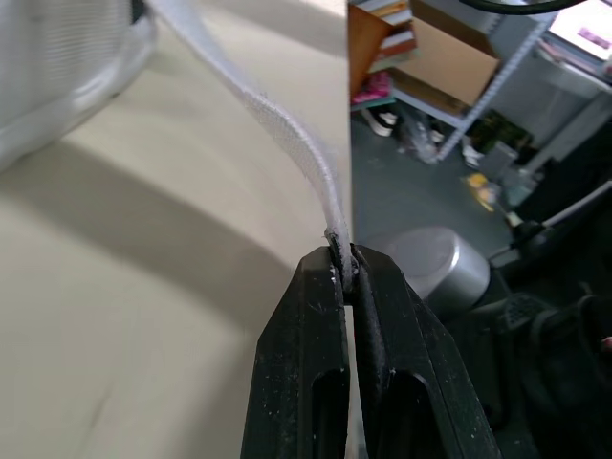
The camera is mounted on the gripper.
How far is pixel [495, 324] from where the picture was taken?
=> 24.6 cm
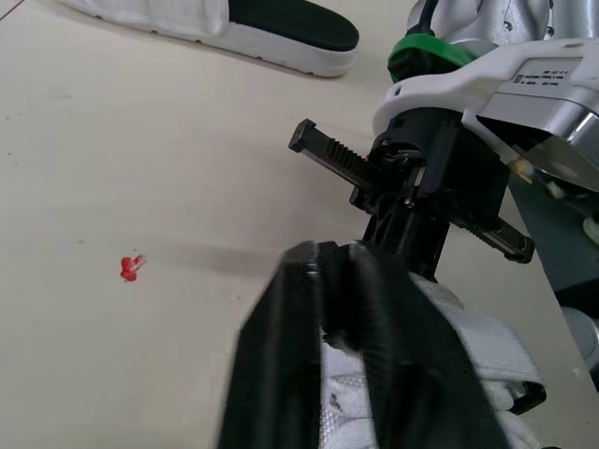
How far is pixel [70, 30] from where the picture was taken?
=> 25.2 cm
